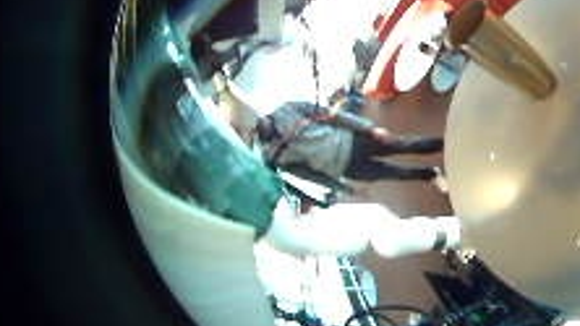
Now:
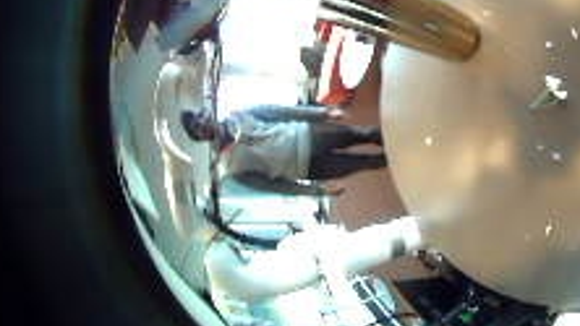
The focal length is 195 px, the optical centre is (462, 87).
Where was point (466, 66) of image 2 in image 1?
[538, 104]
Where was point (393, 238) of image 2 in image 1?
[437, 232]
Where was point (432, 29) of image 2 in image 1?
[527, 73]
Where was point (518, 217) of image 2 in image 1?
[556, 231]
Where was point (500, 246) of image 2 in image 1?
[533, 253]
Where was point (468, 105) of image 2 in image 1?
[535, 135]
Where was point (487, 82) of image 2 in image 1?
[554, 120]
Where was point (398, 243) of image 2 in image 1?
[441, 237]
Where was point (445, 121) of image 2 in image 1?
[510, 143]
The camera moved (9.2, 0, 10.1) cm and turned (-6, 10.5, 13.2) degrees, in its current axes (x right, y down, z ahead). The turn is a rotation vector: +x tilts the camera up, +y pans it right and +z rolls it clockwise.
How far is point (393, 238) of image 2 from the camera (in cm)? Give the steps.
Same point in image 1: (437, 232)
Lens distortion: too large to triangulate
Estimated depth ≈ 38.3 cm
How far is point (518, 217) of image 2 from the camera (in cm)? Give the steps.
Same point in image 1: (556, 231)
Lens distortion: too large to triangulate
Estimated depth ≈ 27.6 cm
